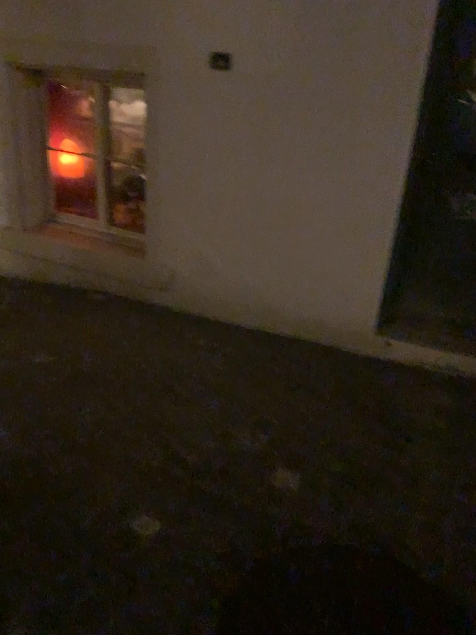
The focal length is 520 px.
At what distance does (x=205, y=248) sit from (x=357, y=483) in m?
1.60

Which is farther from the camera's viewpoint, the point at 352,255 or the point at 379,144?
the point at 352,255

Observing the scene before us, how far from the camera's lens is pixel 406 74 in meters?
2.27

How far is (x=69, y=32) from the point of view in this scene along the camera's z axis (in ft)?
9.40

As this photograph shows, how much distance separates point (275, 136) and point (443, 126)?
798 millimetres

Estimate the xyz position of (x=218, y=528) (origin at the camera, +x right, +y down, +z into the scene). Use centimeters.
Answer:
(-6, 70, 169)

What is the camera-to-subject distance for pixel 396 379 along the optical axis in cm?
253

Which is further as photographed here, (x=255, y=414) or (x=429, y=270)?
(x=429, y=270)

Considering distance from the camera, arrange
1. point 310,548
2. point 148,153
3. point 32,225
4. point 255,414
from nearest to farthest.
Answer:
point 310,548, point 255,414, point 148,153, point 32,225

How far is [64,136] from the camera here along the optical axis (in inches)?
153

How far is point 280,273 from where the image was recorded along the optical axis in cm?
285

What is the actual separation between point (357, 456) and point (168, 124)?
6.45ft

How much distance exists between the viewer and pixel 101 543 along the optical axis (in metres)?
1.59

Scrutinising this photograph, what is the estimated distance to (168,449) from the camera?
6.70ft

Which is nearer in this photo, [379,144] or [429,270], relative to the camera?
[379,144]

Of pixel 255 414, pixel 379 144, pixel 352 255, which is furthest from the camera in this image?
pixel 352 255

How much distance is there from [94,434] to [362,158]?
67.5 inches

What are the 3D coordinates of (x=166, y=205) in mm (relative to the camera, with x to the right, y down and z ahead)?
(-411, -605, 3031)

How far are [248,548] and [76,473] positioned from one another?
680 millimetres

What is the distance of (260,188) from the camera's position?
2736 mm

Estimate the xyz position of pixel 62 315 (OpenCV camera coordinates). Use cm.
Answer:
(-103, 3, 309)

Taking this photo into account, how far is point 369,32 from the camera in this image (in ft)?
7.45

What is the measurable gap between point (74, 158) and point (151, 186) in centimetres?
104
